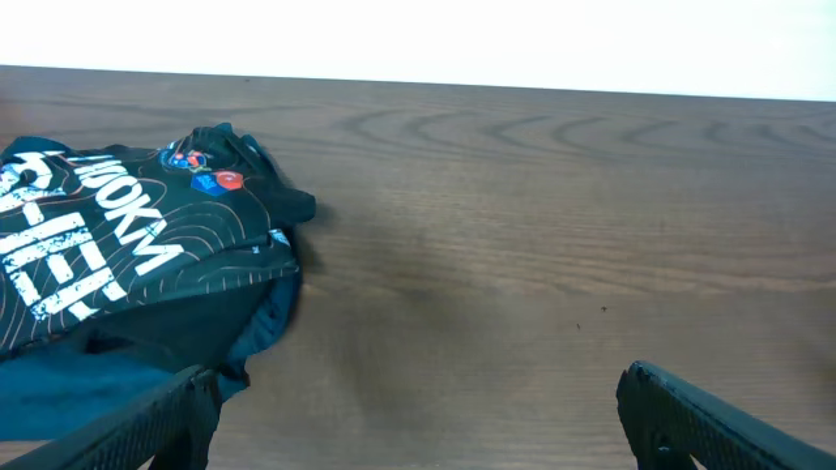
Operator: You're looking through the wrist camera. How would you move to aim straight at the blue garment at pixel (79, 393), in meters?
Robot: 0.261 metres left and 0.178 metres down.
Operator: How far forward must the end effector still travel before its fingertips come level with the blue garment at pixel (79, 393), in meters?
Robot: The blue garment at pixel (79, 393): 0.163 metres.
